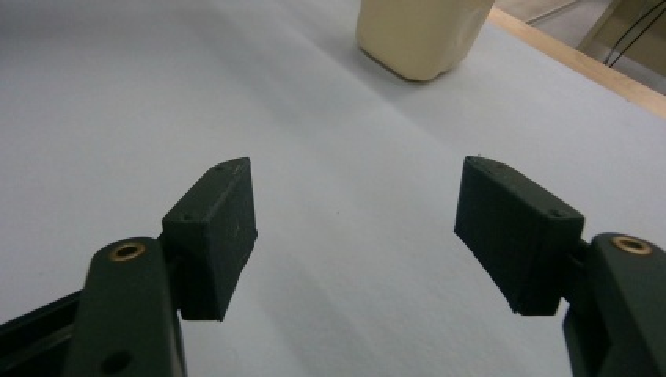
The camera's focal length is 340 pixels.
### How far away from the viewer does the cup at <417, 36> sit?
25.3 centimeters

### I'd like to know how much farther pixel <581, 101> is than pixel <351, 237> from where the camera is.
12.1 centimeters

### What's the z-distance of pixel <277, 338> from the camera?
14.9 centimeters

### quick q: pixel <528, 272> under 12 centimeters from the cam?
yes

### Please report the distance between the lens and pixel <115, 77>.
23.7 centimeters

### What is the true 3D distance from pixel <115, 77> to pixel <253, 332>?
20.2 centimeters

